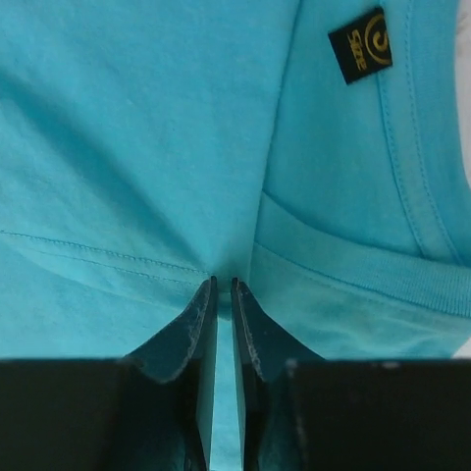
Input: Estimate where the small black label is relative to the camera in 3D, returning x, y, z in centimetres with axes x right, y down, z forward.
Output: 4.0, -5.8, 11.5
